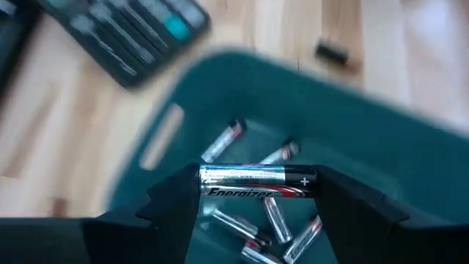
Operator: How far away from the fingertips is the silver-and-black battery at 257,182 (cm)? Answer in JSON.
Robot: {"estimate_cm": 1.4}
